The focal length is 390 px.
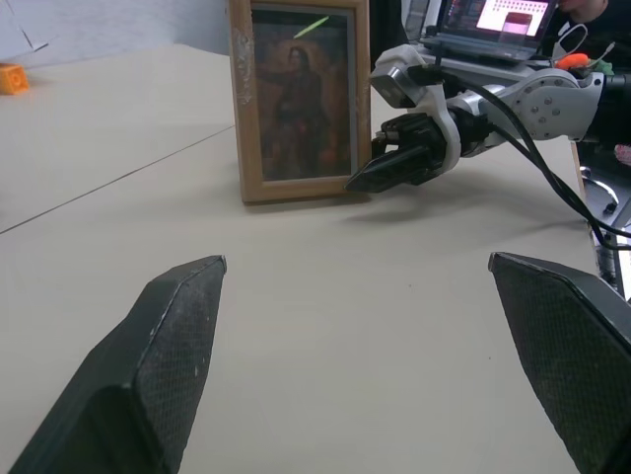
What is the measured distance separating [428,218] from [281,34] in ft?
0.635

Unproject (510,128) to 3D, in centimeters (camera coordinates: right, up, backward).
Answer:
(16.4, 9.2, -32.4)

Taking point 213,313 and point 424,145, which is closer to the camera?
point 213,313

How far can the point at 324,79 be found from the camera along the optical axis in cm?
32.5

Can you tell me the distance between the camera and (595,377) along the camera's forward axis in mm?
64

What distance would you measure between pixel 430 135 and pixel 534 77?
3.81 inches

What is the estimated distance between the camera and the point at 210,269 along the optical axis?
3.58 inches

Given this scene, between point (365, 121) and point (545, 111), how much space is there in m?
0.147

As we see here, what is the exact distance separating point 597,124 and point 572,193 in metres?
0.058

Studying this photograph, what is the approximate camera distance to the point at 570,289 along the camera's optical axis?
71 mm

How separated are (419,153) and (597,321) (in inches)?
10.47

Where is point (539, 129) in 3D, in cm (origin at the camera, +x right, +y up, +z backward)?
(18.8, 9.1, -32.2)

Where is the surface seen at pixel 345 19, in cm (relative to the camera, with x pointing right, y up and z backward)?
(2.6, 18.2, -32.0)

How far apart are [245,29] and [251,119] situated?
6.7cm

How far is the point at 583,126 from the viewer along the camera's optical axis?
0.317 meters

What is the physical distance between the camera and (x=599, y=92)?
305 millimetres

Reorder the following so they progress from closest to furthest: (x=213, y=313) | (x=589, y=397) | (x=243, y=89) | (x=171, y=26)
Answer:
(x=589, y=397) < (x=213, y=313) < (x=243, y=89) < (x=171, y=26)

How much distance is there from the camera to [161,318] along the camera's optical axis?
66 mm

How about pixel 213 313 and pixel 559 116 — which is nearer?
pixel 213 313

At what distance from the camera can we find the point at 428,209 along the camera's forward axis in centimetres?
34.7

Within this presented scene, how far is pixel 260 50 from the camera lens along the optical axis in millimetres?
305

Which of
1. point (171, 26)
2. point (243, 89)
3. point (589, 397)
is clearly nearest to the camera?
point (589, 397)
